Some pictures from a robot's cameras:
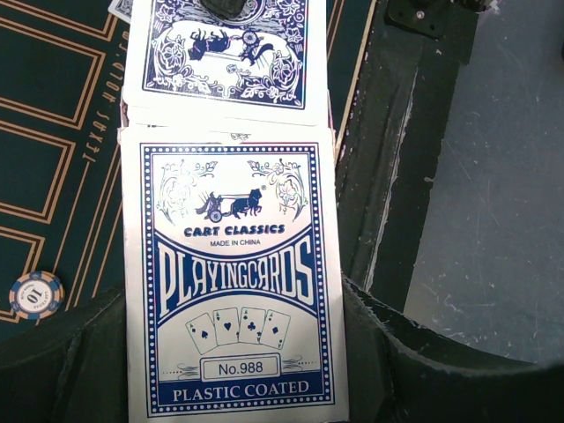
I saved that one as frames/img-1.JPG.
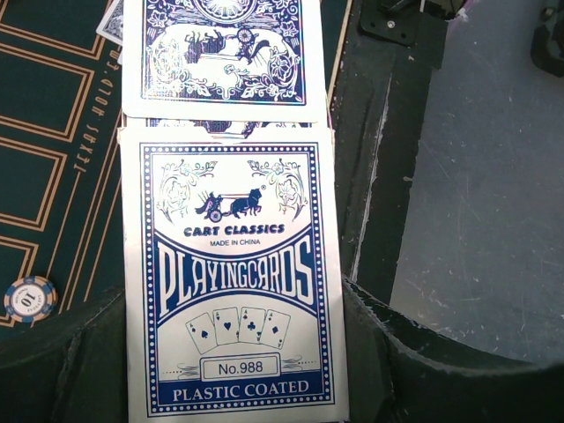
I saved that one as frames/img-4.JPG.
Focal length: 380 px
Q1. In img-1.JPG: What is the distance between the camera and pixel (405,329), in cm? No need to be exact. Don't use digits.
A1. Nine centimetres

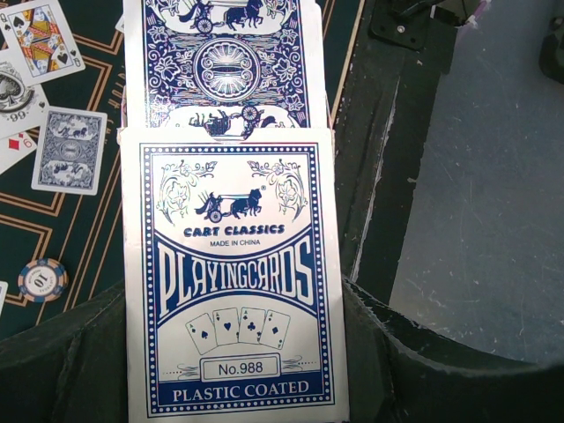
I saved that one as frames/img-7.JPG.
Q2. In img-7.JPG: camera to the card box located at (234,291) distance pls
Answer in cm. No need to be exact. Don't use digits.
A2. Eleven centimetres

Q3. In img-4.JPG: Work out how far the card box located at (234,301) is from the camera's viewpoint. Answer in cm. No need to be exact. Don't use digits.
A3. Eleven centimetres

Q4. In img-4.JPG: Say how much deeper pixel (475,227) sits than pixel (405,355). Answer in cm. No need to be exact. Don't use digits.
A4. Thirty-nine centimetres

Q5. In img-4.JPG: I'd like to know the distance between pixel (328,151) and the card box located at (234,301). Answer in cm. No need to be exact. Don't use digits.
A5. Five centimetres

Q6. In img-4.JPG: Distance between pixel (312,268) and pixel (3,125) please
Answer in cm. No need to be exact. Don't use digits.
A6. Thirty-eight centimetres

